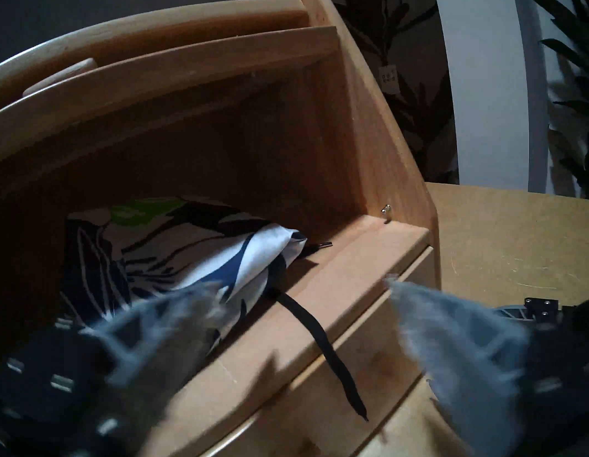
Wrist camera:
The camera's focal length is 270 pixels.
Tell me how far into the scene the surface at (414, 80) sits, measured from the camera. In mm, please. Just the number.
1116

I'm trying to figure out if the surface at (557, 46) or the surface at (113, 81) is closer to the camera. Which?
surface at (113, 81)

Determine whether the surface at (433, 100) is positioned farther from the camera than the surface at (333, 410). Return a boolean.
True

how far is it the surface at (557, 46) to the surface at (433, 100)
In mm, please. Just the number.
549

